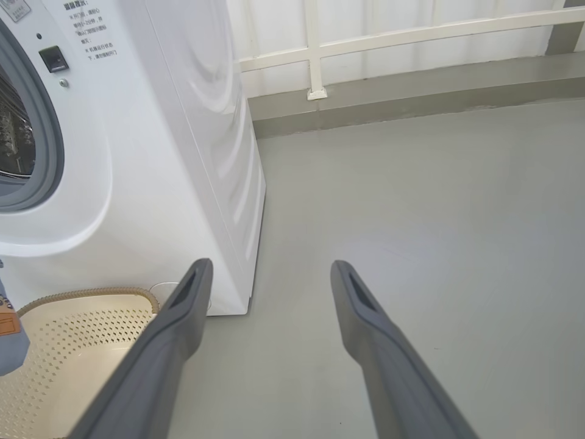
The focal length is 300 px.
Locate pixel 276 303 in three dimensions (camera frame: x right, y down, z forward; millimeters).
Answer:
(-29, 154, 552)

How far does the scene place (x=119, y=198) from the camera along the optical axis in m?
0.35

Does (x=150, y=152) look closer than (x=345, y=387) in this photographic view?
Yes

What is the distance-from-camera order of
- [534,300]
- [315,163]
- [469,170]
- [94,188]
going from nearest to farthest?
1. [94,188]
2. [534,300]
3. [469,170]
4. [315,163]

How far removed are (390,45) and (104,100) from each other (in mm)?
1004

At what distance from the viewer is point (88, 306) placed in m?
0.48

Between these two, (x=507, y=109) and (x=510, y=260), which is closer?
(x=510, y=260)

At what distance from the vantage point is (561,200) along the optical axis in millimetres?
656

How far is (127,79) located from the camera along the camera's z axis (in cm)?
26.4

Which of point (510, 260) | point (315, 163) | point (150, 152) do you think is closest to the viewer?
point (150, 152)

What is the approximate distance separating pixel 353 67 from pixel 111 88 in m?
1.07

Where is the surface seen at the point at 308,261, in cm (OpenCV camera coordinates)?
(3.1, 8.6, 62.3)

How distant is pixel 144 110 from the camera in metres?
0.28

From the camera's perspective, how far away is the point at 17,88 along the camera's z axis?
0.903 feet

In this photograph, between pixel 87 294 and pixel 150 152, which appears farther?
pixel 87 294

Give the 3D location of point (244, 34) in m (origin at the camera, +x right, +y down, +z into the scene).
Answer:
(-0.164, -0.628, 1.007)

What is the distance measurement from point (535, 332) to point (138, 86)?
1.960 ft

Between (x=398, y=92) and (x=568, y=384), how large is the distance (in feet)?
2.95

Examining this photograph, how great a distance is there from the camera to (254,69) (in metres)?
1.04

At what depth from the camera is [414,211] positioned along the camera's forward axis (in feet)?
2.28

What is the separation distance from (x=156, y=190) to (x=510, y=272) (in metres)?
0.58

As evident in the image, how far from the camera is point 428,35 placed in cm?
99.4

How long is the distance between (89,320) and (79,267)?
114mm
